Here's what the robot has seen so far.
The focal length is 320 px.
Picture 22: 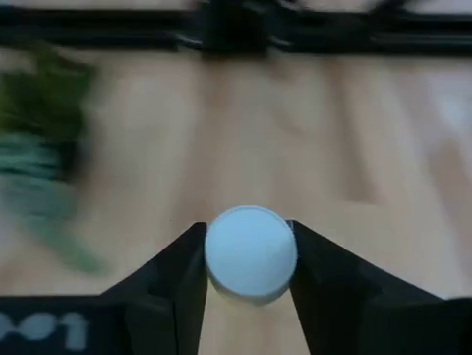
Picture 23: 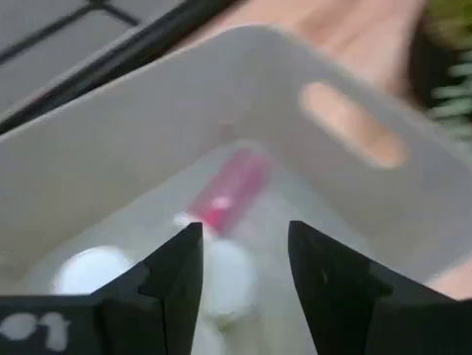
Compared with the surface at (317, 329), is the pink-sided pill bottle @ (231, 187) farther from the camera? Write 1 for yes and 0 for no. 1
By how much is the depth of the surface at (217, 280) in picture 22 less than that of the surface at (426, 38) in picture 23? 130mm
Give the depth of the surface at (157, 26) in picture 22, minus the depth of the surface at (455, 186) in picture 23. 289mm
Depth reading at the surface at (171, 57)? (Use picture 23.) 146mm
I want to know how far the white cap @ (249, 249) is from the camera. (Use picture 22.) 91mm
